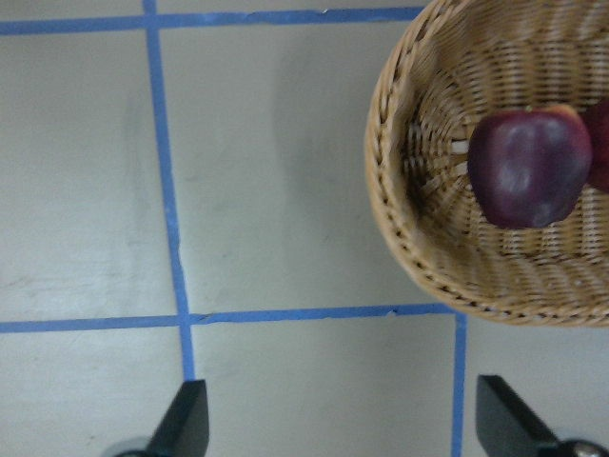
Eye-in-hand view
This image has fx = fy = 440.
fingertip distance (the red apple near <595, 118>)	273 mm
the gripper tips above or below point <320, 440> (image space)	above
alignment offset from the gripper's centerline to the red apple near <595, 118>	right: 187 mm / up: 119 mm
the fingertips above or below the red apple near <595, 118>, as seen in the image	below
